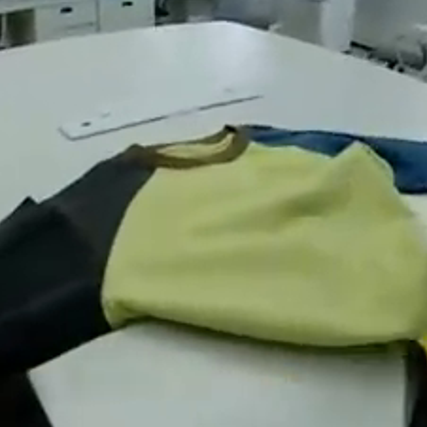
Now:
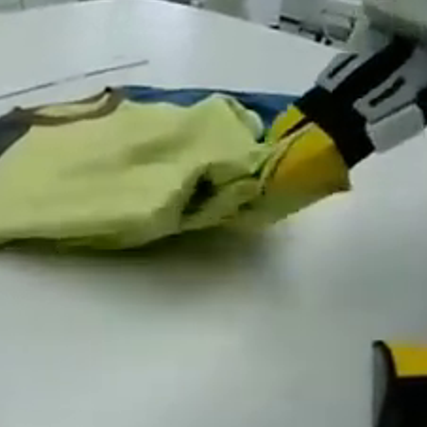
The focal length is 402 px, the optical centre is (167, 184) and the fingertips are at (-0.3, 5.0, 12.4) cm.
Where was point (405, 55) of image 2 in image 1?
out of view
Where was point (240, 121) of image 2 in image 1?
[382, 173]
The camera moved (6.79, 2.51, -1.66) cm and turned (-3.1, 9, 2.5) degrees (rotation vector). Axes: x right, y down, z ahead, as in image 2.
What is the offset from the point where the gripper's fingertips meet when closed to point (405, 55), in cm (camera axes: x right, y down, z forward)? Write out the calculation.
In image 1: out of view, so can't triangulate
Depth by eye: about 20.6 cm
Right of the camera: about 14.6 cm
Down from the camera: about -7.9 cm
Offset = (right, down, depth) - fingertips = (14.6, -7.9, 20.6) - (-0.3, 5.0, 12.4) = (14.9, -12.9, 8.2) cm
Would the fingertips close on that exact spot? no
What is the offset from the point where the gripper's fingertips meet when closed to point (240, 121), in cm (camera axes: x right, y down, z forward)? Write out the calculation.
In image 1: (382, 173)
Lens distortion: too large to triangulate
Depth by eye: about 34.9 cm
Right of the camera: about 6.5 cm
Down from the camera: about -5.6 cm
Offset = (right, down, depth) - fingertips = (6.5, -5.6, 34.9) - (-0.3, 5.0, 12.4) = (6.8, -10.6, 22.5) cm
Would the fingertips close on that exact spot? no
